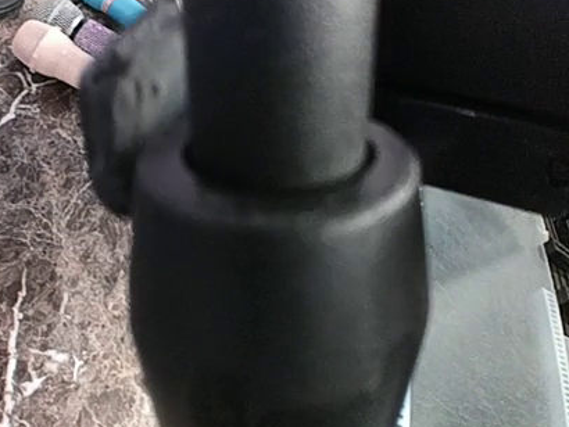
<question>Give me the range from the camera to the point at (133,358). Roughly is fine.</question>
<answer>327 mm.</answer>
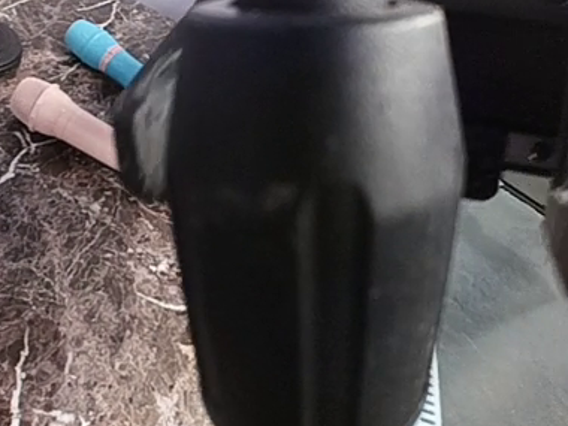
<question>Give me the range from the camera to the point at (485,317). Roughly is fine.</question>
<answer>609 mm.</answer>
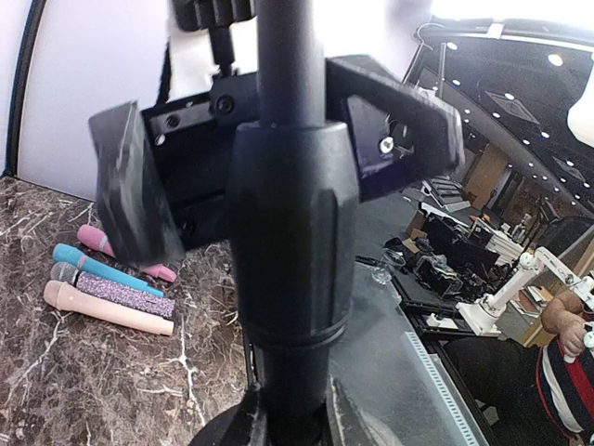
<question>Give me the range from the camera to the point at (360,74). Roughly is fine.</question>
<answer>98 mm.</answer>
